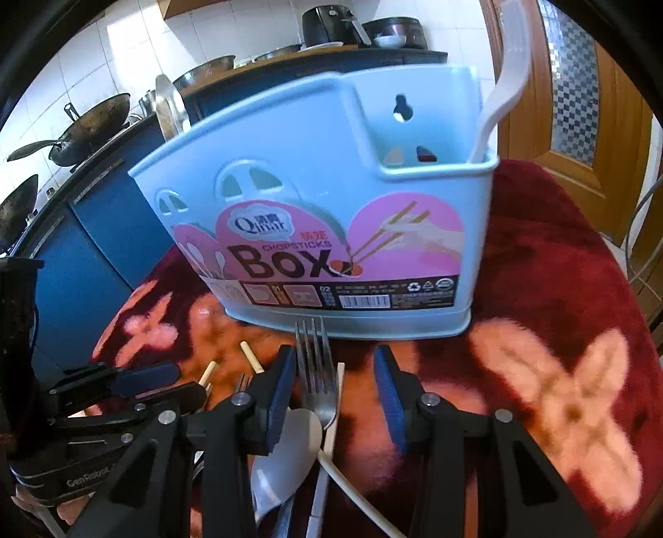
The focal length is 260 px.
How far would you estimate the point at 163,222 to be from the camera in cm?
13.1

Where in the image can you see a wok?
(89, 124)

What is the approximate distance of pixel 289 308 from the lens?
15.4 cm

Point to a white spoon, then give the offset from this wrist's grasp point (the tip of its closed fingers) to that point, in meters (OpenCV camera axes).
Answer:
(290,447), offset (-0.021, 0.038, -0.029)

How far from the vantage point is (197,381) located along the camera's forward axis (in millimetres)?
158

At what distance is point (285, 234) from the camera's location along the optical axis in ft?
0.352

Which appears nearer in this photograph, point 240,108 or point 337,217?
point 240,108

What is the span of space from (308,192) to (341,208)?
14 mm

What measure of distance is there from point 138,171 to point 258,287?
10.5 centimetres

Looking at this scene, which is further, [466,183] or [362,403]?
[362,403]

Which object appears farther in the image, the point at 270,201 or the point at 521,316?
the point at 521,316

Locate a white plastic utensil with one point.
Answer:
(503,83)

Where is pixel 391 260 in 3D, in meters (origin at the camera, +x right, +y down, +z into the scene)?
(0.026, -0.012, 0.108)

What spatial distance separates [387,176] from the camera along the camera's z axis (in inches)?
3.10

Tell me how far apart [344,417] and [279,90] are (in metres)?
0.145

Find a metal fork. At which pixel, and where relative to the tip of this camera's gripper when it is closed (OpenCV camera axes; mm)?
[317,373], offset (-9, 10, 5)

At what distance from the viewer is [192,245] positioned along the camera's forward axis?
0.135 meters

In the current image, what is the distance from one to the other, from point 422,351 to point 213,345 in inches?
5.88

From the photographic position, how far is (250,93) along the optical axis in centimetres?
48.5

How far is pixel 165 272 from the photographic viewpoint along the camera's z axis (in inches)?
11.07

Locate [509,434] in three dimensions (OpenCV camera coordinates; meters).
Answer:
(0.056, 0.047, 0.056)
